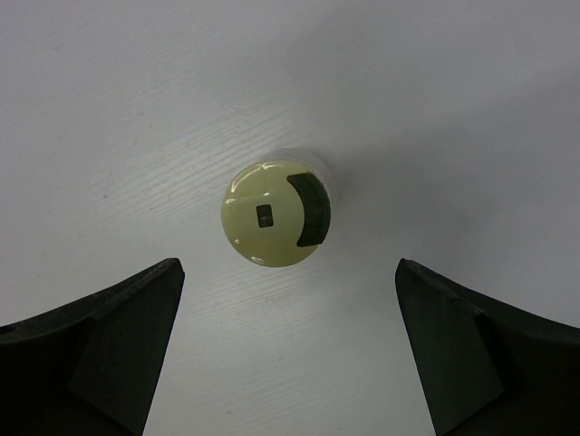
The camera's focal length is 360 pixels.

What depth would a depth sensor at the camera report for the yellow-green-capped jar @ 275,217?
Around 15 centimeters
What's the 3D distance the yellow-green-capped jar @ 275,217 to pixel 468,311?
Around 8 centimeters
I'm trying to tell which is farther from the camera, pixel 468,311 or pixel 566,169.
Pixel 566,169
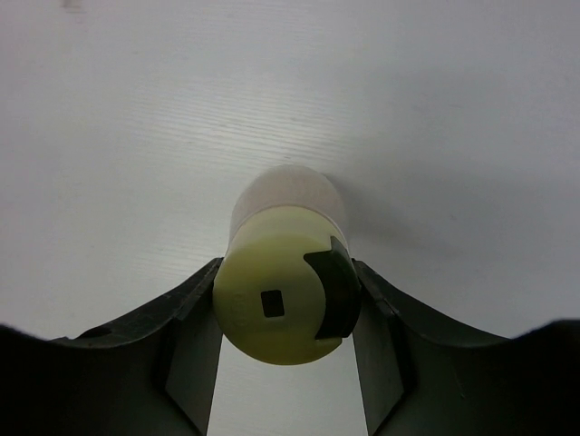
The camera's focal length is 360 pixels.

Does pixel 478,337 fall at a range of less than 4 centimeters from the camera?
Nope
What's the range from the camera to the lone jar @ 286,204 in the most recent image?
Around 14 centimeters
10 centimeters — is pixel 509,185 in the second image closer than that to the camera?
Nope
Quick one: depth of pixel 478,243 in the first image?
Around 25 centimeters
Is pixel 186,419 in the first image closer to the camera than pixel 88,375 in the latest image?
Nope
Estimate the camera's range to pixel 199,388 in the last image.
Around 10 centimeters
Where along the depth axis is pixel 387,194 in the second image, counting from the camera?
Around 23 centimeters
